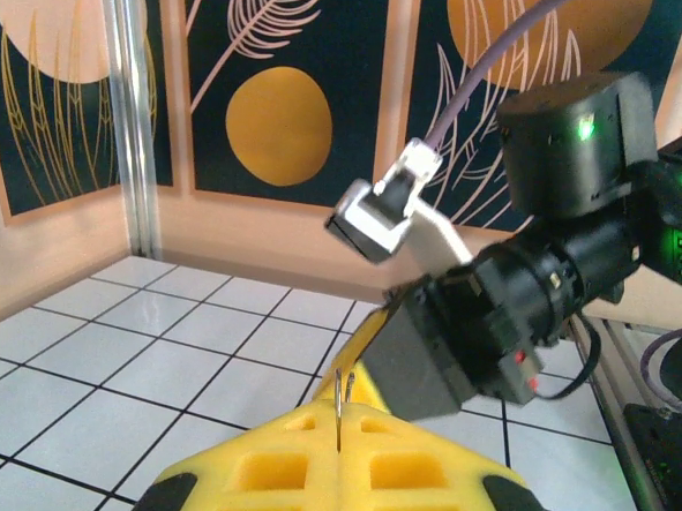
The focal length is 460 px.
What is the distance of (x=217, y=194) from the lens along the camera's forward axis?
777mm

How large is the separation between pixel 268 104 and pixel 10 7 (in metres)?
0.337

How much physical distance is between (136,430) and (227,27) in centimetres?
56.8

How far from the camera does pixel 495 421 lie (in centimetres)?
45.4

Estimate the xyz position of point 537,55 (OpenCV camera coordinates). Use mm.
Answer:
(251, -255, 588)

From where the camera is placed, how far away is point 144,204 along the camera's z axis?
79.7 cm

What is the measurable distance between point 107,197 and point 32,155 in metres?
0.154

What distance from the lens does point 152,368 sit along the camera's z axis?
0.491m

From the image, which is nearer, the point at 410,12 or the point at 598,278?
the point at 598,278

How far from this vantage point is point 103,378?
1.536 ft

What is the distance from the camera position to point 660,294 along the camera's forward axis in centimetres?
64.4

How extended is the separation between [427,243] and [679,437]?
1.210 ft

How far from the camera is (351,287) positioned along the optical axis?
2.516 feet

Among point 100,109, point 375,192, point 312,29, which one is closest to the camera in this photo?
point 375,192

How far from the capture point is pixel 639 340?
0.620 meters

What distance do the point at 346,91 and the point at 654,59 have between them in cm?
38.6

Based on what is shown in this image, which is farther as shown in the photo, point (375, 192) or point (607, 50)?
point (607, 50)

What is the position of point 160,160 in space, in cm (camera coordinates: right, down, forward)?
(-31.2, -16.4, 78.2)

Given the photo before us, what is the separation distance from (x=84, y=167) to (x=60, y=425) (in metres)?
0.431

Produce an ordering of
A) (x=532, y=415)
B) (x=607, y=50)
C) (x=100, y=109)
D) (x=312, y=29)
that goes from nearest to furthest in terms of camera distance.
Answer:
1. (x=532, y=415)
2. (x=607, y=50)
3. (x=312, y=29)
4. (x=100, y=109)

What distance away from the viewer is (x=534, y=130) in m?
0.227

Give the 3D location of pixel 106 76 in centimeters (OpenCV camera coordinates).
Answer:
(-36.9, -28.2, 70.6)
